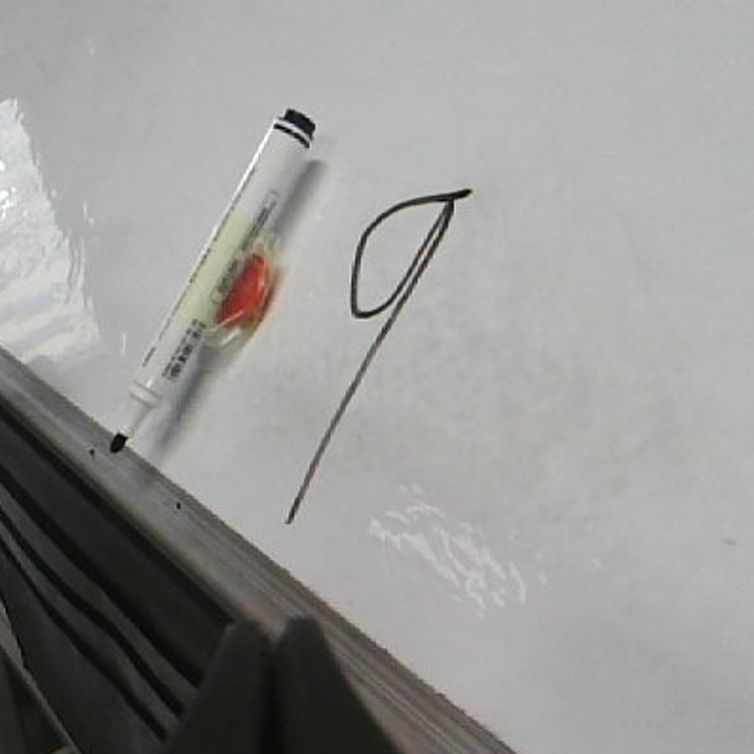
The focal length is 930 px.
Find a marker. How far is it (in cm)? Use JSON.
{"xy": [249, 219], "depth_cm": 32.8}
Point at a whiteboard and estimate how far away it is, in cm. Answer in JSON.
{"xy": [591, 498], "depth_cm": 23.3}
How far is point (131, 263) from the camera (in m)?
0.413
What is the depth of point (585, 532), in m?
0.231
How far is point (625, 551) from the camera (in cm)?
22.3
